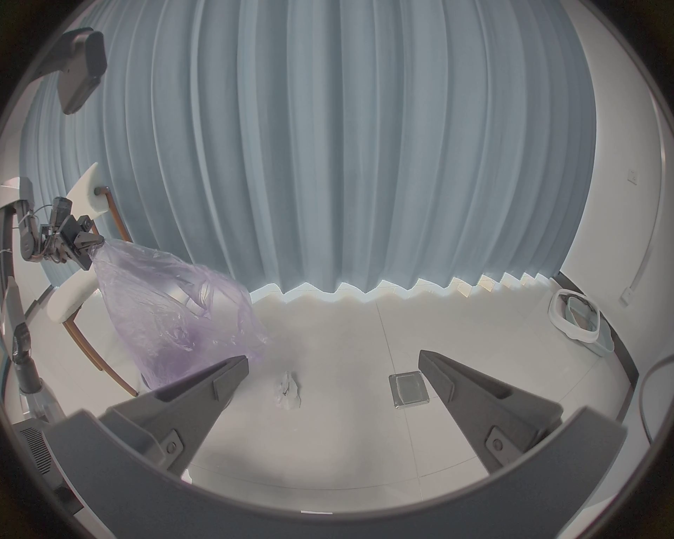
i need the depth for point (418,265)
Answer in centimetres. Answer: 75.1 cm
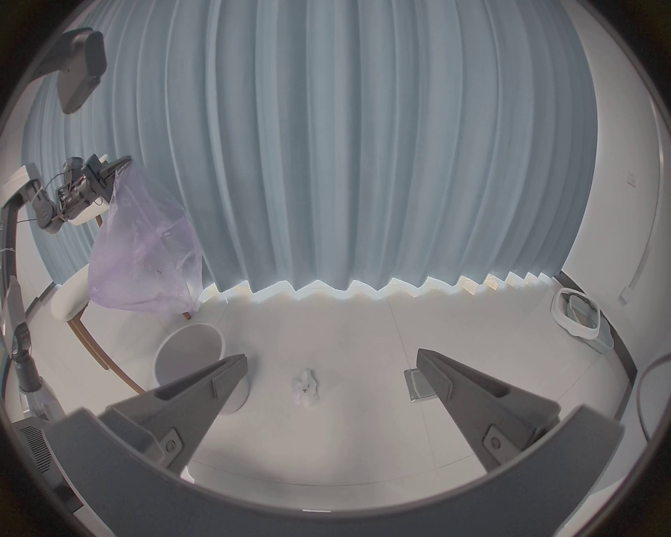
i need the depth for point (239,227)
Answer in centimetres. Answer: 63.8 cm
